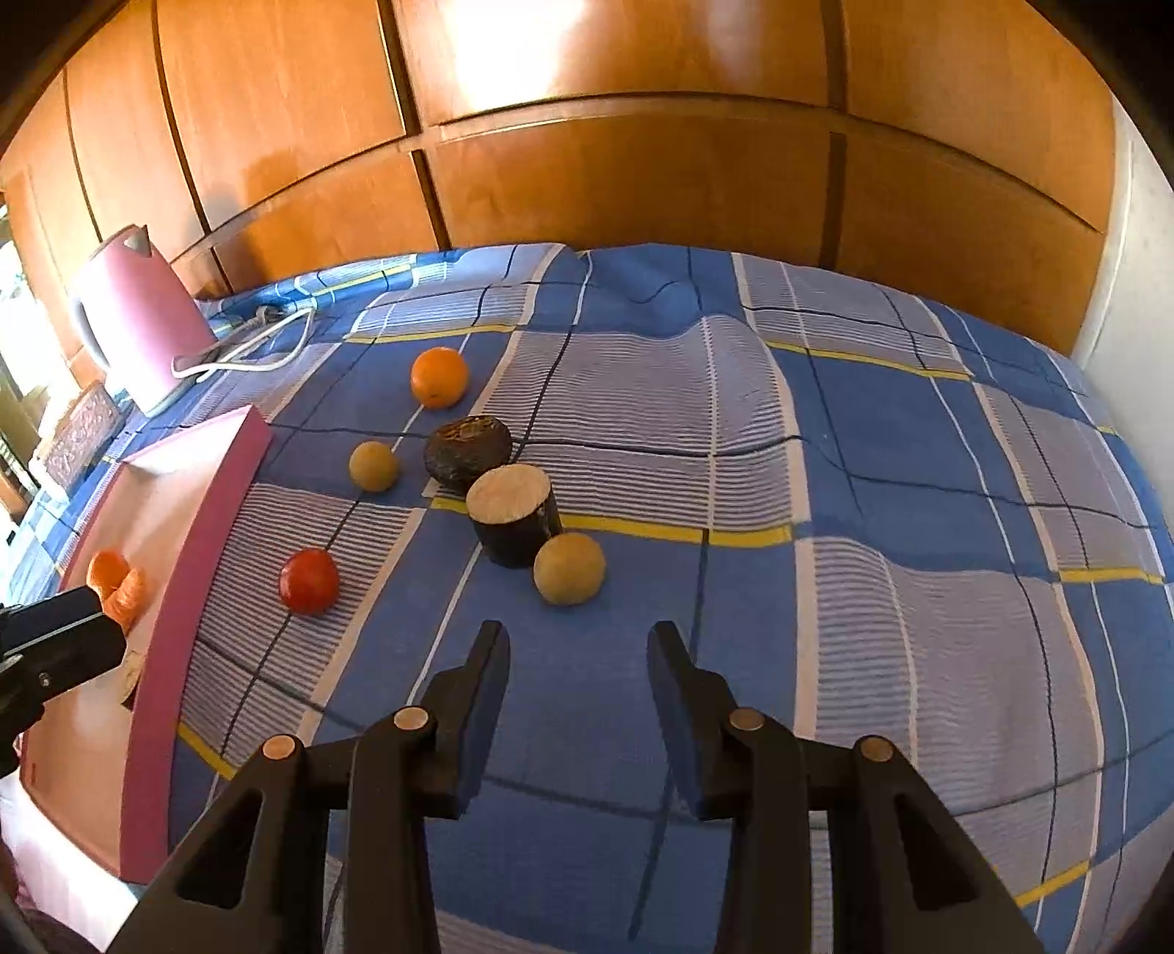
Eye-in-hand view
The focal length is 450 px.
<question>Using a camera-centered coordinate system with x forward, y right, z down, where is the cut dark cylinder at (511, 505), in inches?</question>
<answer>(6.7, -1.0, -0.1)</answer>
